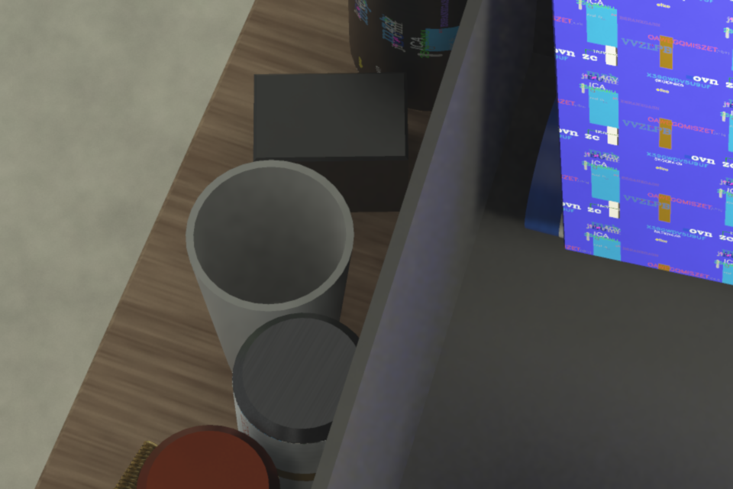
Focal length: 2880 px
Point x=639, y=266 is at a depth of 123.7 centimetres.
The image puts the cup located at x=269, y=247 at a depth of 119.2 centimetres.
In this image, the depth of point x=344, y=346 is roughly 107.9 centimetres.
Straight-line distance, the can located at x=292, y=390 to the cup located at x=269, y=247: 13.3 centimetres.
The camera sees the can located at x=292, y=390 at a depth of 107.1 centimetres.
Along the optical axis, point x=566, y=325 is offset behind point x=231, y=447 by 16.4 centimetres.
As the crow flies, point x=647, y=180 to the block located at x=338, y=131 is 16.1 centimetres.
